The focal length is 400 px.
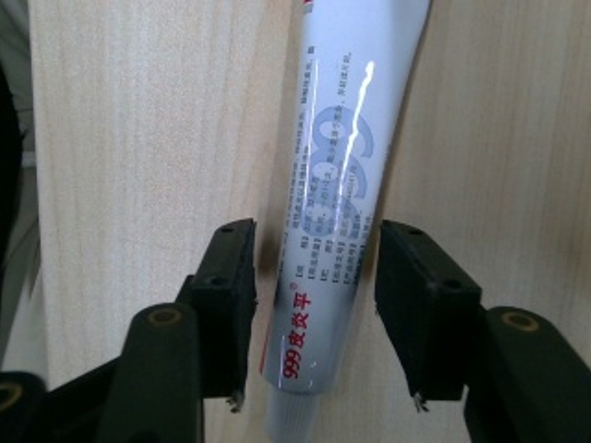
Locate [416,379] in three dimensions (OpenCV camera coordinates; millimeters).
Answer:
(23, 29, 76)

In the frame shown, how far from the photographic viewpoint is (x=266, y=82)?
113mm

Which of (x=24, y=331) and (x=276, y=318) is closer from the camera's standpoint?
(x=276, y=318)

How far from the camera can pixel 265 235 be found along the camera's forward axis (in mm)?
120

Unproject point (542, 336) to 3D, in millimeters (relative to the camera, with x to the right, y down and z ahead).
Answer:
(38, 18, 63)

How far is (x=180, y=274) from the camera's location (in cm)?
12.1

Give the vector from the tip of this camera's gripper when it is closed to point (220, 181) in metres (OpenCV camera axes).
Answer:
(-0.025, -0.018, 0.004)

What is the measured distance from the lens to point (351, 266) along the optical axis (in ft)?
0.340

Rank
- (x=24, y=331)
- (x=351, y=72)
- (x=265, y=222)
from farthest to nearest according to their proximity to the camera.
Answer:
1. (x=24, y=331)
2. (x=265, y=222)
3. (x=351, y=72)

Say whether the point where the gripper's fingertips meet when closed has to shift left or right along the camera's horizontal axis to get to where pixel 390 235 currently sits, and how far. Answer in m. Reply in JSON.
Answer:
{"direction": "right", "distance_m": 0.019}

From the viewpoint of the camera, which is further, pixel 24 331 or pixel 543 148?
pixel 24 331

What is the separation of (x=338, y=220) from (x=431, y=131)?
0.040 m

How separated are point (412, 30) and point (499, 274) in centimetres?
7.3

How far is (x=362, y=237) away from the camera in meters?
0.104

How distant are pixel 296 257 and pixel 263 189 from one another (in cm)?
2.6

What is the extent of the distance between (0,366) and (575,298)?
26.3 centimetres

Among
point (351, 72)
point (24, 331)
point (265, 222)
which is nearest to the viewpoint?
point (351, 72)

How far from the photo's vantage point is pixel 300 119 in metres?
0.103

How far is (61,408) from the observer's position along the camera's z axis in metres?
0.057

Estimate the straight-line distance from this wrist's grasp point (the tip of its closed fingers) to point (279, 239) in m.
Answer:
0.011

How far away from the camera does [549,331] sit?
2.54 inches

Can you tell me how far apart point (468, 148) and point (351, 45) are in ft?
0.148

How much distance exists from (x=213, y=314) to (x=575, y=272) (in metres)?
0.109

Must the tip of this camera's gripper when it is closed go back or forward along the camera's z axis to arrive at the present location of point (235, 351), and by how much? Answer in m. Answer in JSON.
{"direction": "back", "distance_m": 0.042}

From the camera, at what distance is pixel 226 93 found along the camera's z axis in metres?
0.113

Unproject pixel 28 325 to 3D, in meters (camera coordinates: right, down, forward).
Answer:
(-0.140, 0.055, 0.203)
